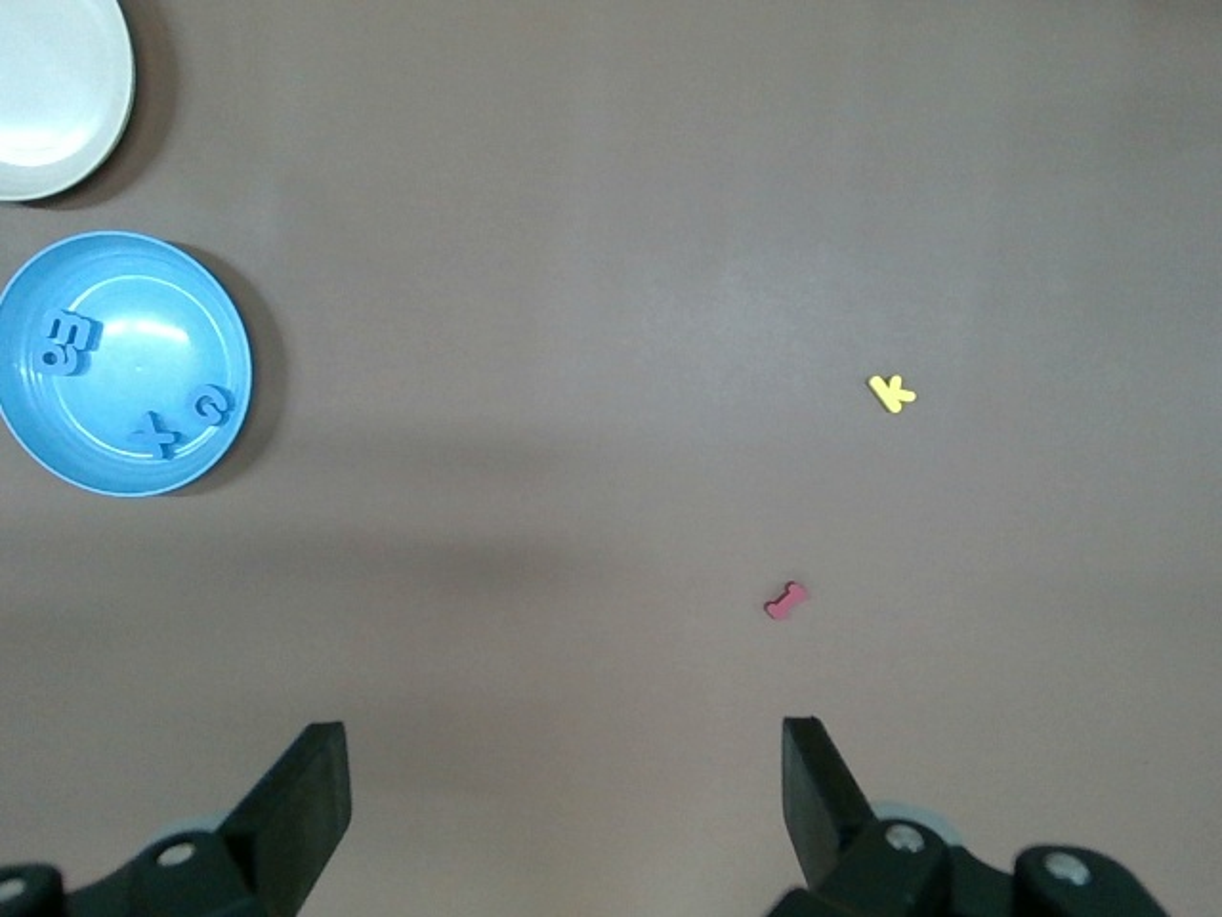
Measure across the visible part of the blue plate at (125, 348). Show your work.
Real size ≈ 19.7 cm
Opposite edges: (126, 234), (126, 495)
Size in pixels = 495 − 234 = 261 px
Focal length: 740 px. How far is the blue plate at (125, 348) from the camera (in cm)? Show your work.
Depth = focal length × real size / size in pixels = 740 × 19.7 / 261 = 55.9 cm
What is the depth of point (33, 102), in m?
0.56
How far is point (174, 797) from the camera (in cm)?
61.8
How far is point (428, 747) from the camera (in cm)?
61.1
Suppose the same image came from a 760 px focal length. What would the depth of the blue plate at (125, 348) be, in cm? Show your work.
Depth = focal length × real size / size in pixels = 760 × 19.7 / 261 = 57.4 cm
